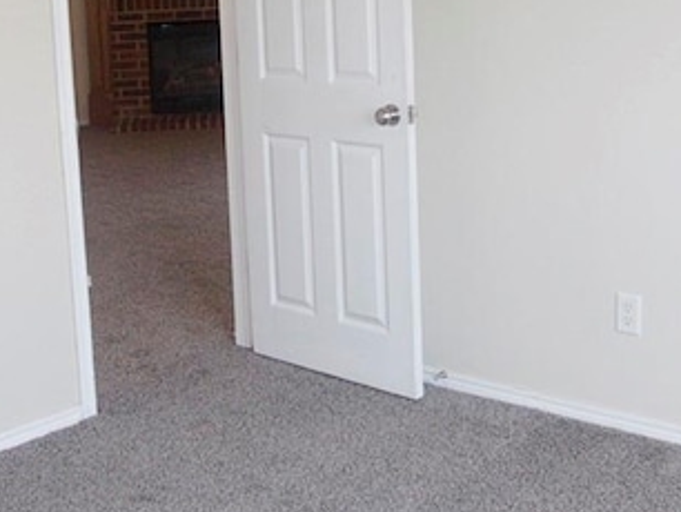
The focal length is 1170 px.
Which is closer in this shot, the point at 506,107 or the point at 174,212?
the point at 506,107

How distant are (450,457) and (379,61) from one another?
1206 mm

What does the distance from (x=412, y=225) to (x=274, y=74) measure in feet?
2.35

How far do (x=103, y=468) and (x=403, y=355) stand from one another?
1.03m

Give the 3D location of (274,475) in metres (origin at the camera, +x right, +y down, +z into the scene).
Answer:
(-0.19, 0.61, 3.32)

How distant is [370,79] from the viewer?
12.0 ft

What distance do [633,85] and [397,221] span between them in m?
0.84

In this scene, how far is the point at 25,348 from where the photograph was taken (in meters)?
3.57

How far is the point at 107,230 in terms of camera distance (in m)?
6.15

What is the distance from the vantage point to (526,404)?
379cm

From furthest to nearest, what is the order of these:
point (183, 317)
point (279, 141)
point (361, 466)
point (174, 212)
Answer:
1. point (174, 212)
2. point (183, 317)
3. point (279, 141)
4. point (361, 466)

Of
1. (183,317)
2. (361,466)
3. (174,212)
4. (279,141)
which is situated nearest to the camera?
(361,466)

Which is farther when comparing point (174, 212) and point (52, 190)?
point (174, 212)

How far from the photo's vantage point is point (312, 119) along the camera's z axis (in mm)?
3845

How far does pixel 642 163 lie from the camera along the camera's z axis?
3.37 metres

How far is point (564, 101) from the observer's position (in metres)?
3.48

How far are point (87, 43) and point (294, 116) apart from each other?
20.2 feet

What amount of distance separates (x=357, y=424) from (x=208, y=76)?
6609 millimetres

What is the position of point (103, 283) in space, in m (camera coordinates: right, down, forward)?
(-1.06, 0.13, 5.19)

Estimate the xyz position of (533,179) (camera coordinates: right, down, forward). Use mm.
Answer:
(584, -237, 3606)

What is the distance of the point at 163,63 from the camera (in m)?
9.71

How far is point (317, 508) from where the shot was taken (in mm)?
3125
